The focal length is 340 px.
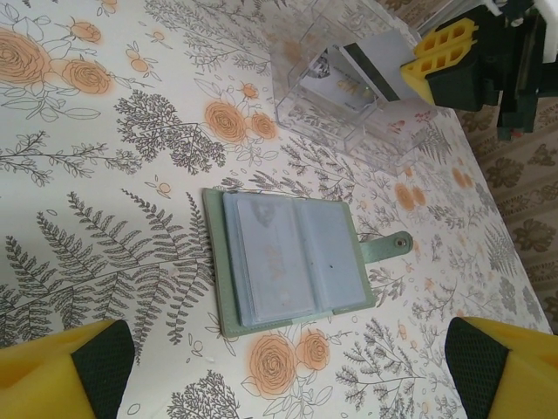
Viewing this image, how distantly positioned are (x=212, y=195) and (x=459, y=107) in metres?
0.210

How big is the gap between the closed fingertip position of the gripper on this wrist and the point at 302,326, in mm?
173

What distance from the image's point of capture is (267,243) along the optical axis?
10.02 inches

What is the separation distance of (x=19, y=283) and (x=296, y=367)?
17.6 cm

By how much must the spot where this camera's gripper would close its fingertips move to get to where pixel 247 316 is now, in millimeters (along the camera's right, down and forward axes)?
(-24, 35, 127)

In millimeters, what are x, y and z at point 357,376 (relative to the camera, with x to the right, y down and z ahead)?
(61, 134, 273)

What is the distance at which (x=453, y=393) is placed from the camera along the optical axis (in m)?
0.344

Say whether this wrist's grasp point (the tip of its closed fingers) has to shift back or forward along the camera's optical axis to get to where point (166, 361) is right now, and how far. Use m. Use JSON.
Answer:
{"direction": "forward", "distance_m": 0.096}

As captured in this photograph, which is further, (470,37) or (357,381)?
(357,381)

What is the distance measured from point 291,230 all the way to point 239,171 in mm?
64

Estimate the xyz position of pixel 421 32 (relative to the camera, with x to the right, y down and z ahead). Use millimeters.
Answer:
(343, -436, 827)

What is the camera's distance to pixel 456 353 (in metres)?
0.088

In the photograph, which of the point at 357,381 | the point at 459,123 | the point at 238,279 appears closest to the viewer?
the point at 238,279

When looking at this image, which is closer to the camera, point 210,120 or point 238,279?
point 238,279

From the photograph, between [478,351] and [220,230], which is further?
[220,230]

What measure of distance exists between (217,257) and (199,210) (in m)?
0.038

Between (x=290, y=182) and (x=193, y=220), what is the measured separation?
0.108 metres

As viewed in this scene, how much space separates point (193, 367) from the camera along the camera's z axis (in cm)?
19.8

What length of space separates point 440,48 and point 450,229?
30.2cm

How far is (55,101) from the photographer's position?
0.206 metres

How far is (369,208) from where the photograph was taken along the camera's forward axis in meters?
0.377

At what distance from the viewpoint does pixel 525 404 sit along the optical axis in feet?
0.210

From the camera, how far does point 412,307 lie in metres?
0.357

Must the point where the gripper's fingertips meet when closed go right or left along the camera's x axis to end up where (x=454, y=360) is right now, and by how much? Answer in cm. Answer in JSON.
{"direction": "right", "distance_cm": 4.4}

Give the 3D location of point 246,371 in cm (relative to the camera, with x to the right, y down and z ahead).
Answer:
(-2.3, 10.3, 21.7)

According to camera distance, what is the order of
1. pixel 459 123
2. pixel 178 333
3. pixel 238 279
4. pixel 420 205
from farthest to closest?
pixel 459 123
pixel 420 205
pixel 238 279
pixel 178 333

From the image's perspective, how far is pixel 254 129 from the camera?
30.9 centimetres
